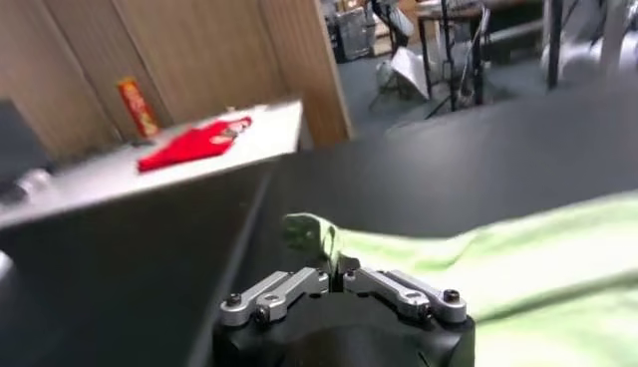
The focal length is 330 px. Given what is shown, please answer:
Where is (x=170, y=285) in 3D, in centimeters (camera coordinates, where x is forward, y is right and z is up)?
(38.7, -17.7, -12.0)

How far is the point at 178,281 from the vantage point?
15.39 inches

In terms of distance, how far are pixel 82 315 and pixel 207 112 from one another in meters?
1.116

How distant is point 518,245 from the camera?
10.98 inches

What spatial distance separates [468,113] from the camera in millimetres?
579

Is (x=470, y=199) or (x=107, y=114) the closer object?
(x=470, y=199)

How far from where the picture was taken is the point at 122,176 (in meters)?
0.847

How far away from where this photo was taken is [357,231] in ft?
1.251

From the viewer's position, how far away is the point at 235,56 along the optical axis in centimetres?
131.9

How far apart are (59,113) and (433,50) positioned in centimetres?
326.7

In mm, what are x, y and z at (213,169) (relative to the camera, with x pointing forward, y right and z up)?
(704, -228, 33)

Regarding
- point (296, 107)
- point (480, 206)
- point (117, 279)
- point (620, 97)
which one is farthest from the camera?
point (296, 107)

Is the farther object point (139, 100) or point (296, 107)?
point (139, 100)

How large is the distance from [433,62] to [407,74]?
41.5 centimetres

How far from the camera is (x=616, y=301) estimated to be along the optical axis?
0.240m

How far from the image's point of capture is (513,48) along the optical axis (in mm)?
3495

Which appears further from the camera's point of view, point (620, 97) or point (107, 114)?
point (107, 114)

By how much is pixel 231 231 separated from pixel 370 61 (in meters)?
5.643

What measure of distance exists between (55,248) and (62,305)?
0.214 meters

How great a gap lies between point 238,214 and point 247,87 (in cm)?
101.5

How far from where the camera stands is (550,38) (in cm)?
206.6

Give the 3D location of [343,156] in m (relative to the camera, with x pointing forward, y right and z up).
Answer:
(0.568, 0.041, 0.049)

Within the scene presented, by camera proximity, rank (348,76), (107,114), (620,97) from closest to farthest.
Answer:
(620,97) < (107,114) < (348,76)
